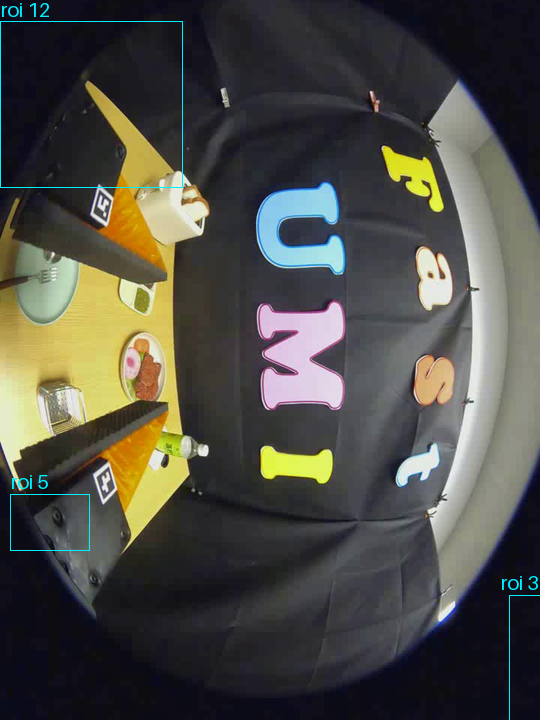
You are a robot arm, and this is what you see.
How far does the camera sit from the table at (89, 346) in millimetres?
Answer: 382 millimeters
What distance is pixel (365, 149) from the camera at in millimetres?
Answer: 648 millimeters
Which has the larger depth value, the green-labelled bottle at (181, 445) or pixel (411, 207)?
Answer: pixel (411, 207)
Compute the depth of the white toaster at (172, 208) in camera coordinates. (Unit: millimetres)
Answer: 487 millimeters
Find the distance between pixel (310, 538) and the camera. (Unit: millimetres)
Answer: 872 millimeters
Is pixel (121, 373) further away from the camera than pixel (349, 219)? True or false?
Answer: false
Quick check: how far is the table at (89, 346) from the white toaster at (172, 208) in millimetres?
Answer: 404 millimeters
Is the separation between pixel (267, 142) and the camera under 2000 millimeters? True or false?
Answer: true
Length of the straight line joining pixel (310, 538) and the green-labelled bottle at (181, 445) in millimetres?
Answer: 799 millimeters
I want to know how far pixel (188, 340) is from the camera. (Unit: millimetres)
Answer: 852 millimeters
